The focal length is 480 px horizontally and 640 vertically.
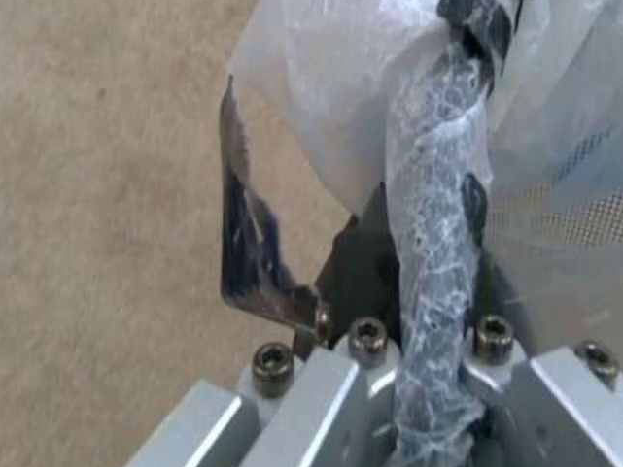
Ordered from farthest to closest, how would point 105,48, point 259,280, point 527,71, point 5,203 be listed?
point 105,48 → point 5,203 → point 259,280 → point 527,71

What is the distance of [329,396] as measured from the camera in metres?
0.085

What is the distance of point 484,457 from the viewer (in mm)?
100

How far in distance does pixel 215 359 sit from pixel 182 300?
5.1cm

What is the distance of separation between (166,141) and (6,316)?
17.6 cm

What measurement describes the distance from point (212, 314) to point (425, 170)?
345 millimetres

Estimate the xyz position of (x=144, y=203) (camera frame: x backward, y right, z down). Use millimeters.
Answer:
(-459, -154, -21)

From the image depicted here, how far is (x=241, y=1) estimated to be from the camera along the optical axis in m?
0.535

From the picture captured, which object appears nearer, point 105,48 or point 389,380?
point 389,380

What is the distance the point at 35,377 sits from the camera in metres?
0.410

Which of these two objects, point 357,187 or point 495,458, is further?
point 357,187

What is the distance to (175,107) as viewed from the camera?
1.614ft

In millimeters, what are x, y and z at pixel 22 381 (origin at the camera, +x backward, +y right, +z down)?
(-408, -232, 90)

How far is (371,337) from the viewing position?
4.07 inches

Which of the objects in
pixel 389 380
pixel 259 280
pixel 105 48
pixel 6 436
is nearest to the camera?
pixel 389 380

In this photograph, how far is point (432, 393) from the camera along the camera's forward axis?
98mm

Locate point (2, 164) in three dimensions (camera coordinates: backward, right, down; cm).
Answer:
(-46.8, -28.6, -4.8)

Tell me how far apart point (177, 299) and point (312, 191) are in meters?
0.144

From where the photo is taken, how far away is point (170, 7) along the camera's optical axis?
529 millimetres

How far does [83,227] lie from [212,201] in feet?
0.377

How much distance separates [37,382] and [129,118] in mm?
197

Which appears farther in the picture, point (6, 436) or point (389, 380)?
point (6, 436)

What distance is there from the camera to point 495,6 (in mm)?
116
